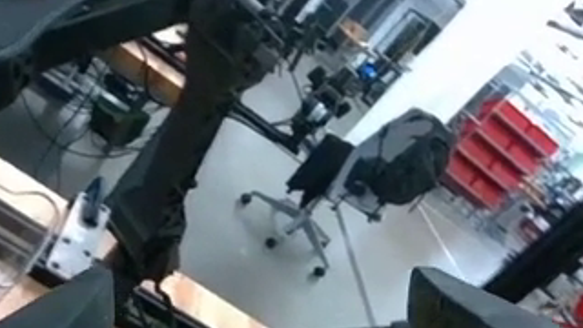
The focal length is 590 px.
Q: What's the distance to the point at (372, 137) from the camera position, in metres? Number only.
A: 3.29
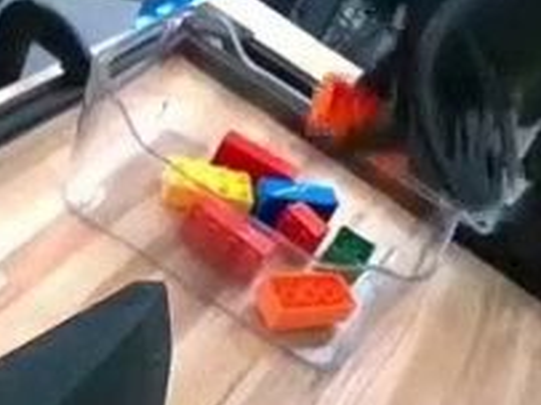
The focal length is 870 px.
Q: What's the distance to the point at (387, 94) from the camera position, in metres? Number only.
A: 0.49
